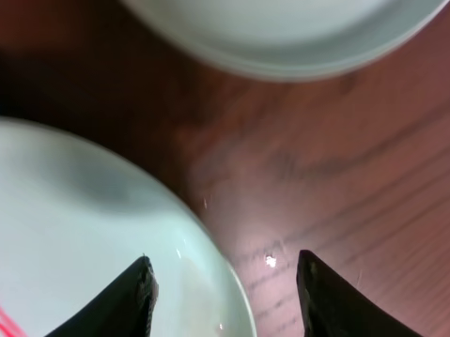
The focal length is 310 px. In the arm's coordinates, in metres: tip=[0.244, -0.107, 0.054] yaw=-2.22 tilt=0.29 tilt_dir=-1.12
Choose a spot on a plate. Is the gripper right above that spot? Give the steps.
Plate: at (272, 39)
Going straight down, the gripper lands at: (200, 212)
Error right in the picture ≈ 0.035 m
Error up in the picture ≈ 0.087 m
Picture right, in the arm's axes = (cos(yaw), sin(yaw)) = (cos(-2.22), sin(-2.22)) = (-0.605, -0.797)
Picture up, in the arm's axes = (-sin(yaw), cos(yaw)) = (0.797, -0.605)
Move = error right × picture right + error up × picture up = 0.035 × (-0.605, -0.797) + 0.087 × (0.797, -0.605) = (0.048, -0.081) m
New position = tip + move = (0.244, -0.107) + (0.048, -0.081) = (0.292, -0.188) m
Length of the move = √(0.048² + (-0.081)²) = 0.094 m
Lined up (within 0.02 m)? 0.094 ≥ 0.02, so no
